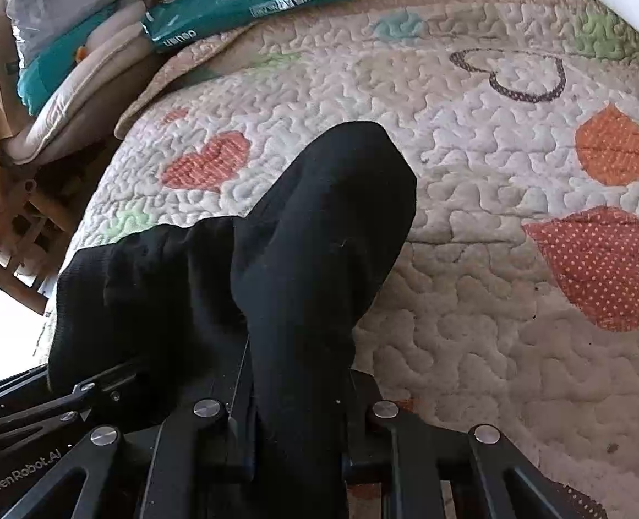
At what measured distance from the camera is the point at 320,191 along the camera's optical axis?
0.368ft

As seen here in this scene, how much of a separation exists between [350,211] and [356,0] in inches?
13.92

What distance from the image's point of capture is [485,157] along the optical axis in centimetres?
20.6

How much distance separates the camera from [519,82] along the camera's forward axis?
0.226 m

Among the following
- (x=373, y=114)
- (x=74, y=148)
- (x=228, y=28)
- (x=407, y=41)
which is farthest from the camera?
(x=74, y=148)

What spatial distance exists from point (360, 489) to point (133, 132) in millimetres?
462

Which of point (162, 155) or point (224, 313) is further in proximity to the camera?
point (162, 155)

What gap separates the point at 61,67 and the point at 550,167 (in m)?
0.740

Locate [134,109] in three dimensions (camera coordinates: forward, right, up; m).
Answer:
(0.401, -0.265, 0.219)

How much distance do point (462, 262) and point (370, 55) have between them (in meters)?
0.245

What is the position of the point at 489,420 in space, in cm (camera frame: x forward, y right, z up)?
(14.2, 8.8, -8.1)

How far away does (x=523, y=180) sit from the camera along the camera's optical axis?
189 mm

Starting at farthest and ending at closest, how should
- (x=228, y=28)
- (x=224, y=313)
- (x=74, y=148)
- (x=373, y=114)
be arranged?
1. (x=74, y=148)
2. (x=228, y=28)
3. (x=373, y=114)
4. (x=224, y=313)

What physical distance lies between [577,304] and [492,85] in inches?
7.49

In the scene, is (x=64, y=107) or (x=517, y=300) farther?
(x=64, y=107)

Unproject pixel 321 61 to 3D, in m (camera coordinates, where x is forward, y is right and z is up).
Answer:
(0.322, 0.006, 0.214)

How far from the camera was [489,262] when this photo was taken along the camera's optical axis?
178mm

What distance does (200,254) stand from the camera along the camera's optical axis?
14.7cm

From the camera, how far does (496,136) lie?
210 mm

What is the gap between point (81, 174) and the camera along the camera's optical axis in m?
0.981

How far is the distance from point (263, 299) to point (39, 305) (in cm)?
95.6

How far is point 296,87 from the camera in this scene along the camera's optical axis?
0.305 meters

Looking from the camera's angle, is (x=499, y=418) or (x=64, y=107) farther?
(x=64, y=107)
